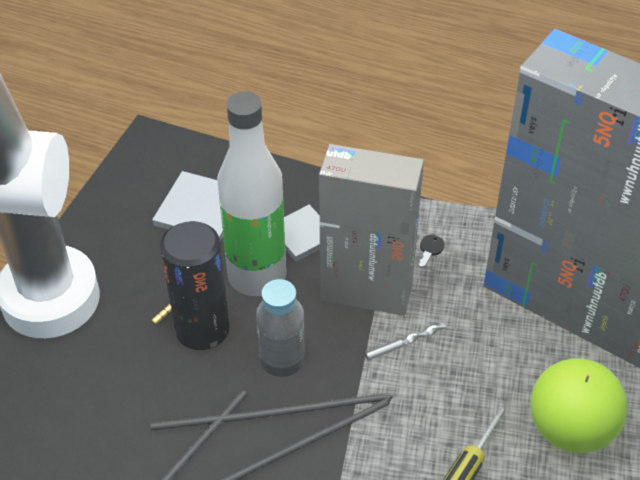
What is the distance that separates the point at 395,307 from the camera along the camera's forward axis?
107.8 cm

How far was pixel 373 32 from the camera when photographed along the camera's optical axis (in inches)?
105.92

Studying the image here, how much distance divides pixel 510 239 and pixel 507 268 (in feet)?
0.135

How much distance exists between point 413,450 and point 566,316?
204 mm

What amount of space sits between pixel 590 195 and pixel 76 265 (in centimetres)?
49.6

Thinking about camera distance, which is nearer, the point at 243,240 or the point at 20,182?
the point at 20,182

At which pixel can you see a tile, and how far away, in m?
(191, 203), 1.174 m

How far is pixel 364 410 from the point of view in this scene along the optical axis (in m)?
1.008

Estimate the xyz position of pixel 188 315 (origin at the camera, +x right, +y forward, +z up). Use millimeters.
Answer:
(-121, 1015, -69)

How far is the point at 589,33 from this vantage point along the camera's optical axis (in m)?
2.684

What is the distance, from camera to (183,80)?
2.579 m

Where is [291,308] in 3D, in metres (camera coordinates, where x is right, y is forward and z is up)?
(-0.025, 0.979, -0.061)

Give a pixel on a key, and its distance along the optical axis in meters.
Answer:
(430,247), 1.139 meters

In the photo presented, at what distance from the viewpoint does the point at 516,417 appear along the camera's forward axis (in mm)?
1009

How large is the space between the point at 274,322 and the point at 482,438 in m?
0.212

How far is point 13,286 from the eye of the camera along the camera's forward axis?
1.069 metres

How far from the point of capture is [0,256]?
223.1 cm

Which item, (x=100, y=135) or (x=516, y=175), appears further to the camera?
(x=100, y=135)
